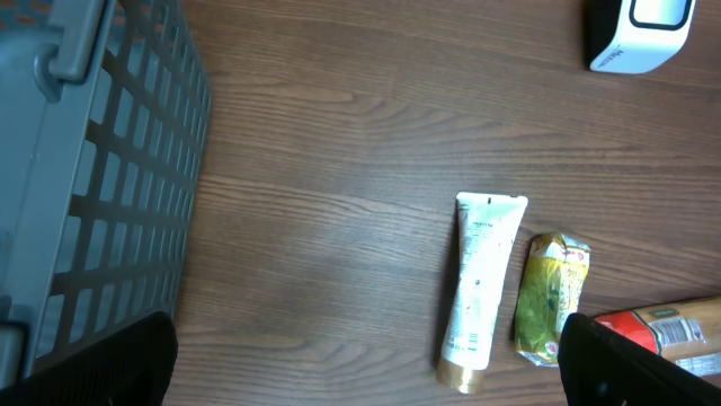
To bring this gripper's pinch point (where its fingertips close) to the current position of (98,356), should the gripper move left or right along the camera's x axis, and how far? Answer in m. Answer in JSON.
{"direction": "left", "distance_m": 0.051}

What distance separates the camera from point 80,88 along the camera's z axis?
164 mm

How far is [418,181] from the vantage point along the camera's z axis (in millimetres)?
427

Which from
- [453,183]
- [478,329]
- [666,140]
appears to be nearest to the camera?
[478,329]

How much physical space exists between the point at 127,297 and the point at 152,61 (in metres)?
0.150

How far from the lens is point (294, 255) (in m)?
0.402

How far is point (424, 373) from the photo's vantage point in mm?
402

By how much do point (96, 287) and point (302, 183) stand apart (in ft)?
0.791

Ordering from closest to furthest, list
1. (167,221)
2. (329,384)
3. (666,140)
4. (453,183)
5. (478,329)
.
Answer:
1. (167,221)
2. (478,329)
3. (329,384)
4. (453,183)
5. (666,140)

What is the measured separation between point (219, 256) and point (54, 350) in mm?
228

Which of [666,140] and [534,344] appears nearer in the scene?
[534,344]

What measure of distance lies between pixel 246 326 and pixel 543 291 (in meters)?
0.321

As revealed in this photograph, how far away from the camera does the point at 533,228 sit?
1.431 ft

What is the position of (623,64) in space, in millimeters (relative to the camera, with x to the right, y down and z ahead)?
(329, -175, 456)

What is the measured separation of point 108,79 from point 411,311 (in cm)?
34.4

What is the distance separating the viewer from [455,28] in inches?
18.00

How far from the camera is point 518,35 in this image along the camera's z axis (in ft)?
1.528

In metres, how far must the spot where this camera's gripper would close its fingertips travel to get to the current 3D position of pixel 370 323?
0.322

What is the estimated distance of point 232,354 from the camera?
1.259 feet

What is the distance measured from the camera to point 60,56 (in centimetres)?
15.9

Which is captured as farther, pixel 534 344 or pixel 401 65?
pixel 401 65

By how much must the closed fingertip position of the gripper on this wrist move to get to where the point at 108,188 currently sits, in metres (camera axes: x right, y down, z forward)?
(-0.134, -0.042, 0.097)

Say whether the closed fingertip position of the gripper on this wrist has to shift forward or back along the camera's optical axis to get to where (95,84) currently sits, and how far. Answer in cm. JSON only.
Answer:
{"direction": "forward", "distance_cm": 7.1}

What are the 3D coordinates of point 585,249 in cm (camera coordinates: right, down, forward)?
(24.3, 5.0, 39.6)

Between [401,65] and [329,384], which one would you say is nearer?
[329,384]

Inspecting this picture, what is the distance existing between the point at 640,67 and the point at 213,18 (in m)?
0.531

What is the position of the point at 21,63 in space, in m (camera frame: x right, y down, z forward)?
(-0.363, -0.149, 0.386)
